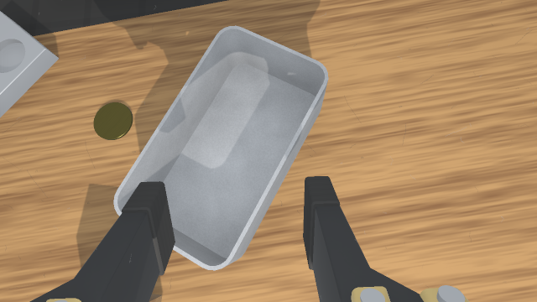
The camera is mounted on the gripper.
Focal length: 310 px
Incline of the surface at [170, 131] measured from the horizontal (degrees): 90
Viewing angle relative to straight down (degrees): 15
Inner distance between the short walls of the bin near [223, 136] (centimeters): 11.0
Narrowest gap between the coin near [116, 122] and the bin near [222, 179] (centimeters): 3.7
